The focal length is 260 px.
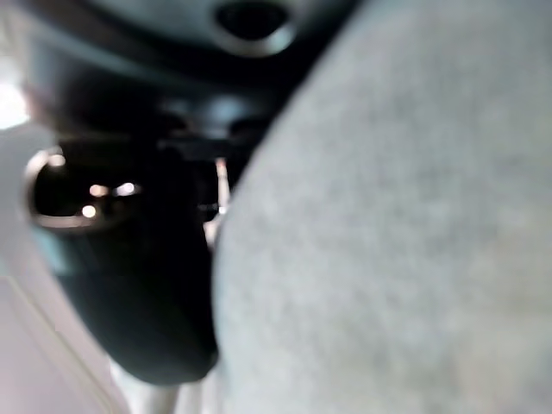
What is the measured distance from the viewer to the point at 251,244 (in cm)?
6.3

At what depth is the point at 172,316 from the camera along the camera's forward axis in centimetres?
6.9

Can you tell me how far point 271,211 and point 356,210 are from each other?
0.062ft

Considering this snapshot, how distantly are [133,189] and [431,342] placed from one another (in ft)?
0.238

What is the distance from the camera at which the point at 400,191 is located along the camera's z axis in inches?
1.98

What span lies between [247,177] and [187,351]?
5.3 centimetres

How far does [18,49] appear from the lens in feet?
0.158

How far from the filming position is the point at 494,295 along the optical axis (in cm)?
5.2

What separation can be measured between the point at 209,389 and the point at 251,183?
0.254 ft

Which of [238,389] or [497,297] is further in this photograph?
[238,389]

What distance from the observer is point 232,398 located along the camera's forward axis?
0.077m

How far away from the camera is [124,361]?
0.247 ft

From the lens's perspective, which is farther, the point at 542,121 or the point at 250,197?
the point at 250,197

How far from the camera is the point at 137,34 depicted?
0.045 metres

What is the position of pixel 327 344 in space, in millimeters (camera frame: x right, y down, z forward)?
(12, 31, 62)

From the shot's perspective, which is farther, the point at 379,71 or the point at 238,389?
the point at 238,389

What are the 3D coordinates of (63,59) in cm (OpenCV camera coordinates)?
(-3.9, -2.9, 4.8)

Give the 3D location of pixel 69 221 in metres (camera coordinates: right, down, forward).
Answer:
(-0.044, 0.001, 0.056)

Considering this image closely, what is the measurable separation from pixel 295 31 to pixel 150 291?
0.212ft

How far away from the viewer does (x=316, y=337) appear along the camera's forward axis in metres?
0.061

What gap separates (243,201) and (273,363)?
0.042 metres
